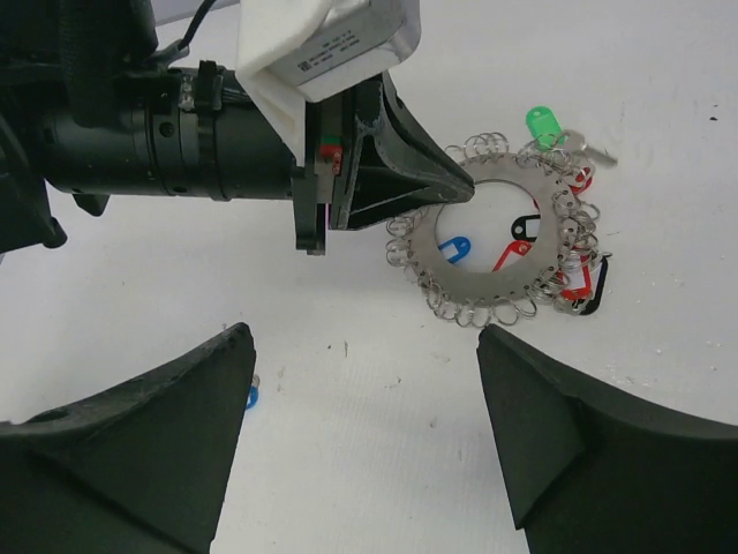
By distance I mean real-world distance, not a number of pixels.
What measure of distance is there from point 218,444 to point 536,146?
1.172ft

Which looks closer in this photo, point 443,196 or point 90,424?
point 90,424

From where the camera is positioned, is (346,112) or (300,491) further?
(300,491)

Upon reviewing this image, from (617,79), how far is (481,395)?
0.935 feet

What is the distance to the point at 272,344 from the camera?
1.388 ft

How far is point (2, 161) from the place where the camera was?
159mm

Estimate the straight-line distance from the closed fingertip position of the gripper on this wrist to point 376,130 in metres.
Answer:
0.078

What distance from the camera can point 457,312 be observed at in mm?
362

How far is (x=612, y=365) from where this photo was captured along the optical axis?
0.305 meters

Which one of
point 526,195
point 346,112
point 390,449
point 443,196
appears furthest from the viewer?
point 526,195

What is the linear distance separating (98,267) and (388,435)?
17.60 inches

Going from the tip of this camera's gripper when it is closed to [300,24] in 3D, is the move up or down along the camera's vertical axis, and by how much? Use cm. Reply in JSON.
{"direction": "up", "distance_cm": 8.5}

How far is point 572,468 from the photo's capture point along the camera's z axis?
0.082m

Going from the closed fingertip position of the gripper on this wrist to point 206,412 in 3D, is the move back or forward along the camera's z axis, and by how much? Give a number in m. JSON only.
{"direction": "back", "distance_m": 0.043}

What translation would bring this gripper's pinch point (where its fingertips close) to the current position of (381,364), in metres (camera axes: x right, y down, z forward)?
(0.010, 0.052, 0.224)

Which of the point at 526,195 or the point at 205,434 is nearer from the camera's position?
the point at 205,434

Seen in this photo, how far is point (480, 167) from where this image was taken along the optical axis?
0.392 m

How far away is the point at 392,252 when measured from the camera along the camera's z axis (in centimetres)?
40.4

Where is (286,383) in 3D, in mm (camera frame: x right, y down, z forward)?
(-76, 93, 403)

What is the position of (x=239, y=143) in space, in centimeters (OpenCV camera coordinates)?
(-5.4, -5.6, 18.5)

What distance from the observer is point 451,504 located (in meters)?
0.316

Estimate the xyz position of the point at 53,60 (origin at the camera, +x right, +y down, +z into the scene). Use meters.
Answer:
(-0.110, -0.076, 0.154)

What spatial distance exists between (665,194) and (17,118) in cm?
38.5

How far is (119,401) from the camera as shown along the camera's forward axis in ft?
0.268

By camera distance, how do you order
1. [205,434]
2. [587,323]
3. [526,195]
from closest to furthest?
1. [205,434]
2. [587,323]
3. [526,195]

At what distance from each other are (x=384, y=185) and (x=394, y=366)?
0.177 meters

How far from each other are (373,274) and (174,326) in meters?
0.234
